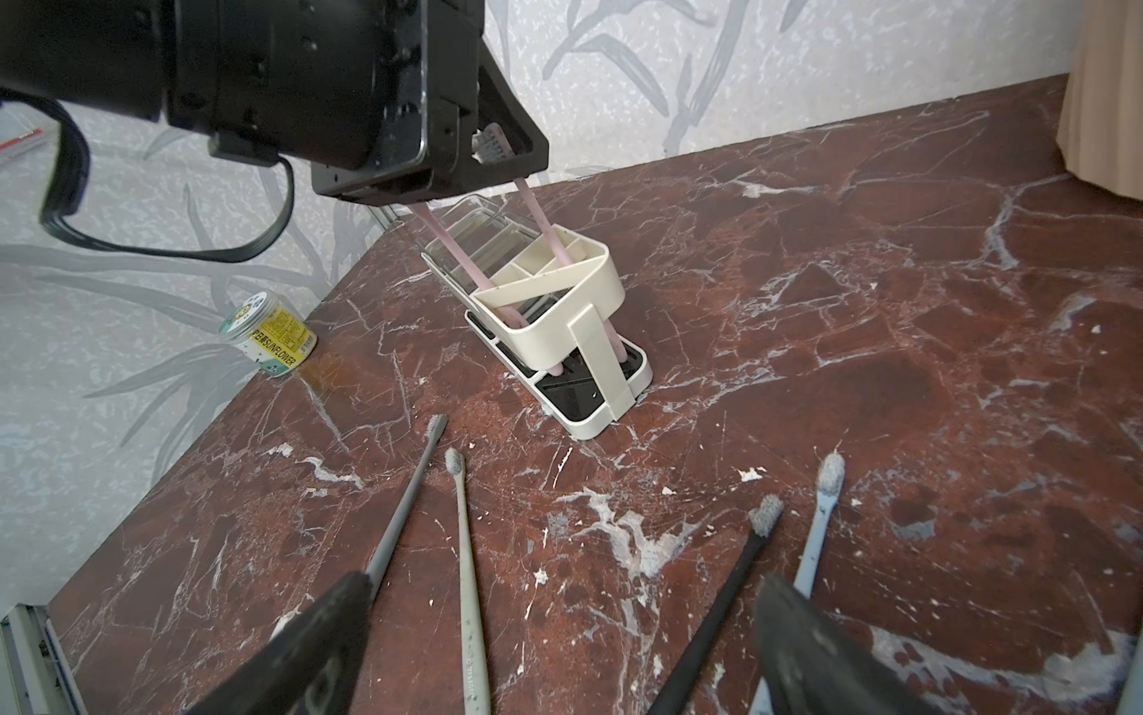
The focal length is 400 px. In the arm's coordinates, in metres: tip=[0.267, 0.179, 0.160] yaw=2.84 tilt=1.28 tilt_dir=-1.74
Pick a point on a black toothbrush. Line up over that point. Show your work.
Black toothbrush: pixel (680, 689)
Where the gripper would land: (682, 692)
Error right in the image ≈ -0.001 m
Error up in the image ≈ 0.001 m
Image right, in the arm's axes = (cos(yaw), sin(yaw)) = (cos(2.84), sin(2.84)) = (-0.955, 0.297)
Image up, in the arm's axes = (-sin(yaw), cos(yaw)) = (-0.297, -0.955)
Move = error right · image right + error up · image up = -0.001 · (-0.955, 0.297) + 0.001 · (-0.297, -0.955) = (0.001, -0.001) m
Target = tip + move = (0.267, 0.179) + (0.001, -0.001) = (0.268, 0.178) m
Length of the move = √(0.001² + (-0.001)²) = 0.001 m
Lined up already (within 0.02 m)? 0.001 < 0.02, so yes
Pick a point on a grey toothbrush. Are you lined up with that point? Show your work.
Grey toothbrush: pixel (470, 627)
Where the gripper would land: (682, 692)
Error right in the image ≈ -0.122 m
Error up in the image ≈ 0.034 m
Image right, in the arm's axes = (cos(yaw), sin(yaw)) = (cos(2.84), sin(2.84)) = (-0.955, 0.297)
Image up, in the arm's axes = (-sin(yaw), cos(yaw)) = (-0.297, -0.955)
Move = error right · image right + error up · image up = -0.122 · (-0.955, 0.297) + 0.034 · (-0.297, -0.955) = (0.106, -0.069) m
Target = tip + move = (0.267, 0.179) + (0.106, -0.069) = (0.373, 0.110) m
Length of the move = √(0.106² + (-0.069)²) = 0.126 m
Lined up (within 0.02 m)? 0.126 ≥ 0.02, so no
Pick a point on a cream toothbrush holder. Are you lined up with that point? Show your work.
Cream toothbrush holder: pixel (565, 299)
Where the gripper would land: (682, 692)
Error right in the image ≈ -0.013 m
Error up in the image ≈ 0.157 m
Image right, in the arm's axes = (cos(yaw), sin(yaw)) = (cos(2.84), sin(2.84)) = (-0.955, 0.297)
Image up, in the arm's axes = (-sin(yaw), cos(yaw)) = (-0.297, -0.955)
Move = error right · image right + error up · image up = -0.013 · (-0.955, 0.297) + 0.157 · (-0.297, -0.955) = (-0.034, -0.154) m
Target = tip + move = (0.267, 0.179) + (-0.034, -0.154) = (0.233, 0.025) m
Length of the move = √((-0.034)² + (-0.154)²) = 0.158 m
Lined up (within 0.02 m)? 0.158 ≥ 0.02, so no
